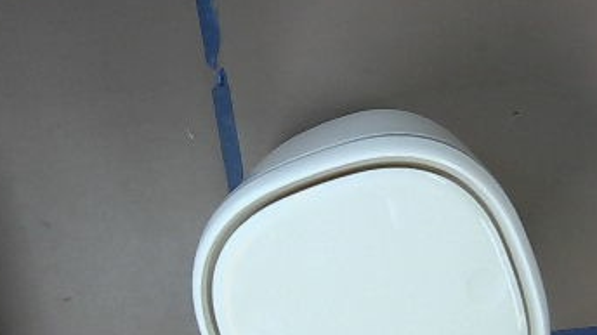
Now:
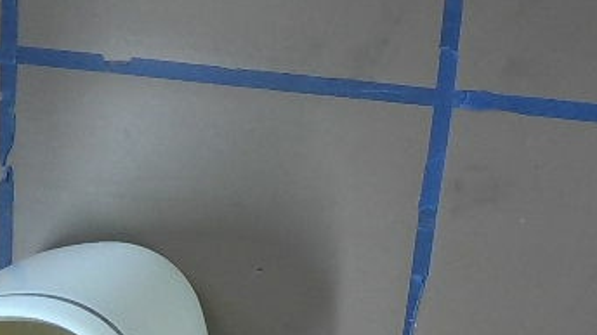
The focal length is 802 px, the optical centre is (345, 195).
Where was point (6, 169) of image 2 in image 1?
[218, 72]
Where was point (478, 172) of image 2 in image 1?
out of view
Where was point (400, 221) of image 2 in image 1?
out of view
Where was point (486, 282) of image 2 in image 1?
out of view
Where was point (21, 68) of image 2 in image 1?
out of view
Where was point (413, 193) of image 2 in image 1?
out of view
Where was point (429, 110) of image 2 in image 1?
out of view
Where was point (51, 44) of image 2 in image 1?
out of view
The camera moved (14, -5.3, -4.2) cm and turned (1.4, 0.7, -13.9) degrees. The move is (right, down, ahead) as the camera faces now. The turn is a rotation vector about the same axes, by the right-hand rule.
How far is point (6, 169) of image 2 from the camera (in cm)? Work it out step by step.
In image 1: (218, 72)
Lens distortion: small
Corrected for the turn = (218, 72) rotated by (-1.4, -0.7, 13.9) degrees = (239, 64)
Parallax in x = 239 - 6 = 233 px
Pixels from centre = 239 - 345 = -106 px
Depth = (focal length · move right - pixels from centre · move ahead) / parallax = (802 · 14 - (-106) · (-4.2)) / 233 = (11228 - 445.2) / 233 = 10782.8 / 233 = 46.3 cm
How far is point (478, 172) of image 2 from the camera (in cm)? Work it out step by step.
In image 1: out of view, so can't triangulate
Depth ≈ 44.3 cm
